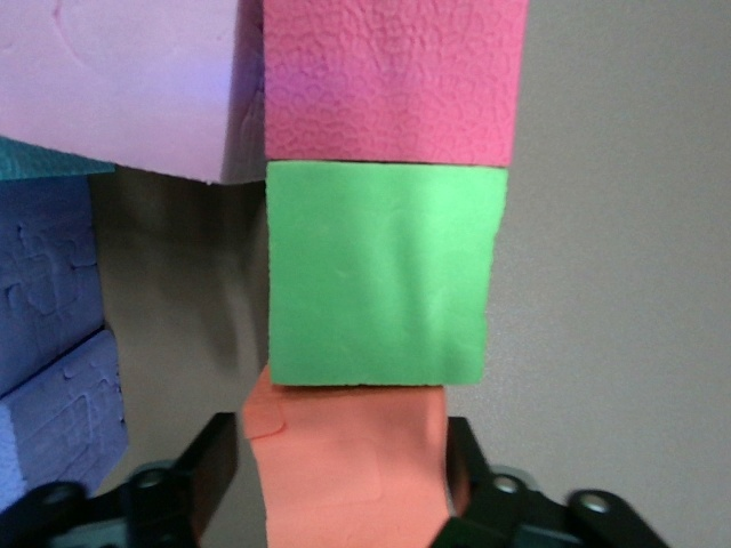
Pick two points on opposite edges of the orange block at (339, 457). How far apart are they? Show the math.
Actual size ~ 5.6 cm
Endpoints: (255, 457), (444, 457)
Apparent size = 444 - 255 = 189 px
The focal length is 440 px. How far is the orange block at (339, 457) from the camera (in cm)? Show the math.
Distance from the camera = focal length * actual size / apparent size = 440 * 5.6 / 189 = 13.0 cm
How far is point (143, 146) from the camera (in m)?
0.105
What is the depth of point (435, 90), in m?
0.101
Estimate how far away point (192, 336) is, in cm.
18.1
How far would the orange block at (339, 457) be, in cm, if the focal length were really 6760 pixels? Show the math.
Distance from the camera = focal length * actual size / apparent size = 6760 * 5.6 / 189 = 200.3 cm
